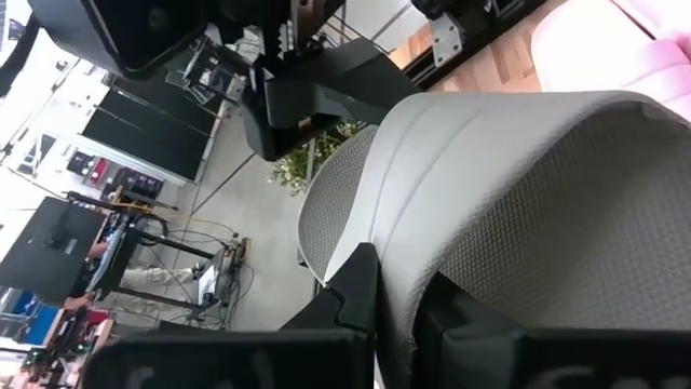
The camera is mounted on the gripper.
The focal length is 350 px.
Input: Depth estimate for the point at <489, 193>, please. Roughly is fine. Use a full sentence.
Output: By my estimate, the point at <489, 193> is 67 mm from the camera.
Input: How far away does the point at <187, 287> sit from the point where this was shot? Roughly is fine. Use a full sentence.
Output: Along the camera's viewing axis, the point at <187, 287> is 3483 mm out.
Input: ok so the point at <430, 273> and the point at <498, 296>, which one is further away from the camera in this shot
Use a full sentence.
Output: Of the point at <430, 273> and the point at <498, 296>, the more distant from the viewpoint is the point at <498, 296>.
Input: Of the two, the point at <125, 191> and the point at <218, 267>, which is closest to the camera? Use a full sentence.
Output: Of the two, the point at <125, 191> and the point at <218, 267>, the one nearest the camera is the point at <218, 267>.
Input: What distance is the point at <409, 317> from the camera at? Roughly is fine. Tell me briefly.
Output: The point at <409, 317> is at a depth of 72 mm.
Input: Taking depth into account, what's the distance between the point at <409, 317> and the point at <125, 191>? Roughly is fine. Use a full sentence.
Output: The direct distance between the point at <409, 317> and the point at <125, 191> works out to 5799 mm.
